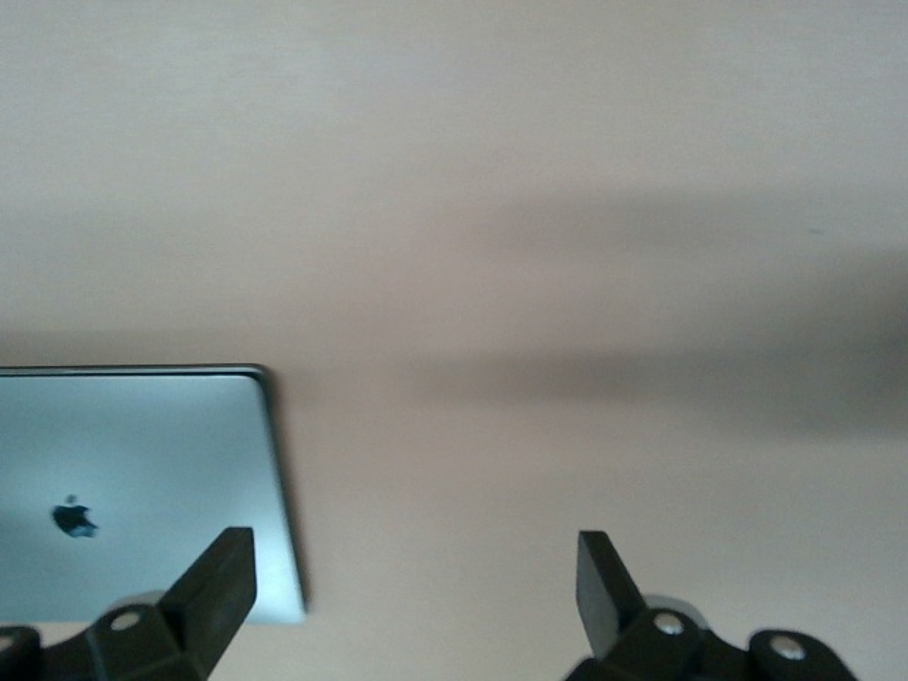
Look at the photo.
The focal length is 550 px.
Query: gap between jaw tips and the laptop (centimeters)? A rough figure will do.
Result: 29
